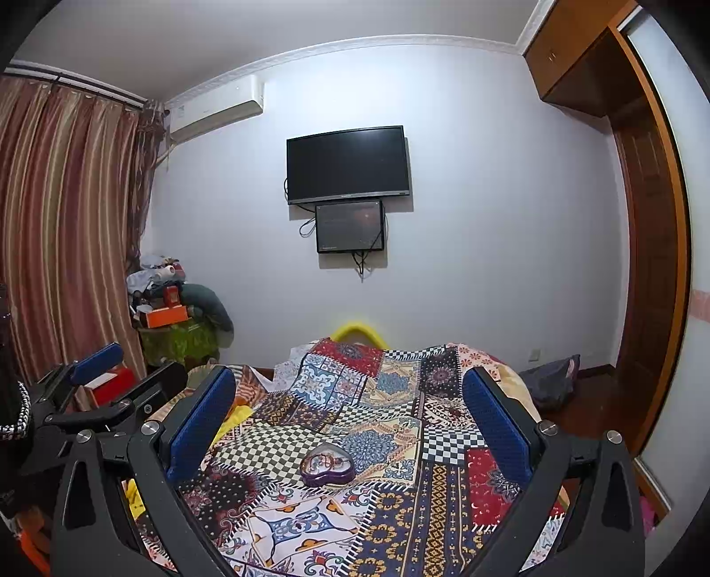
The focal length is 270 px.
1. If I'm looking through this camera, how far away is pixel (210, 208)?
174.2 cm
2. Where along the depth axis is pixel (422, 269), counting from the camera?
155.4 cm
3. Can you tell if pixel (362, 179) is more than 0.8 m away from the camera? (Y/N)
Y
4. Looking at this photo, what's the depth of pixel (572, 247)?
132.8 cm
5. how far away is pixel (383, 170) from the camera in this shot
143.4 cm
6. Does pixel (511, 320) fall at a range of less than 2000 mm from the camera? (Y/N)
Y
